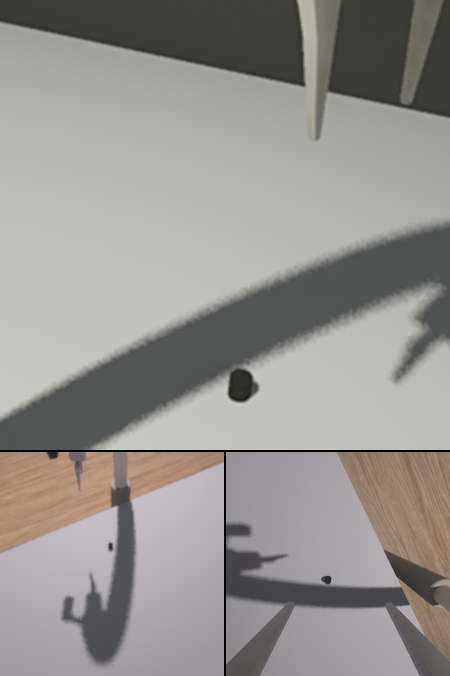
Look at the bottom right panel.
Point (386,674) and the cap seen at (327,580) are 16 in apart.
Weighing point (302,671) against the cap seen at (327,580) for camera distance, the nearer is the cap seen at (327,580).
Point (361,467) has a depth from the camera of 36 in.
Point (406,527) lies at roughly 40 in from the camera.
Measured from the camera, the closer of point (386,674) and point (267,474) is point (267,474).
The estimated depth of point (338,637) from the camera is 18 in.
